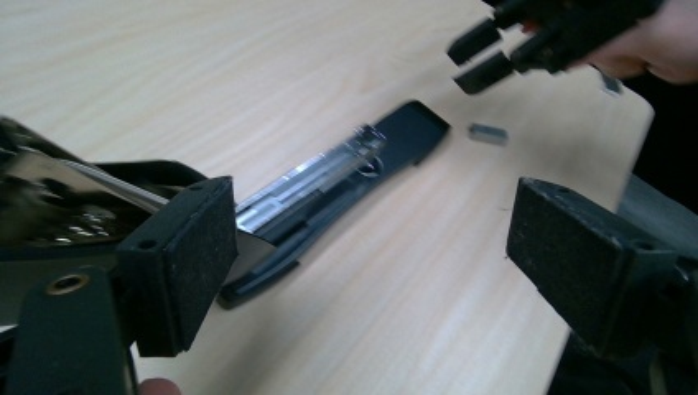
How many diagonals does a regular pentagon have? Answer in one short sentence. A regular pentagon has five diagonals.
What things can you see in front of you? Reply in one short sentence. I can see an open stapler, a small grey metal strip, a pale wooden table, black gripper fingers and part of a hand.
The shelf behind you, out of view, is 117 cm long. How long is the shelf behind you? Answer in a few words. 117 cm
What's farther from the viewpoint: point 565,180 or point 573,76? point 573,76
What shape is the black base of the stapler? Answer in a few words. Long and narrow
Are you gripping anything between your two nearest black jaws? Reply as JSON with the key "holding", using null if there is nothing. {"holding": null}
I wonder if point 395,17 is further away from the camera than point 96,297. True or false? true
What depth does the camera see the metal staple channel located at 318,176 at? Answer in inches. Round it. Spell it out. eight inches
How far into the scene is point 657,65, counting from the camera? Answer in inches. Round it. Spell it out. ten inches
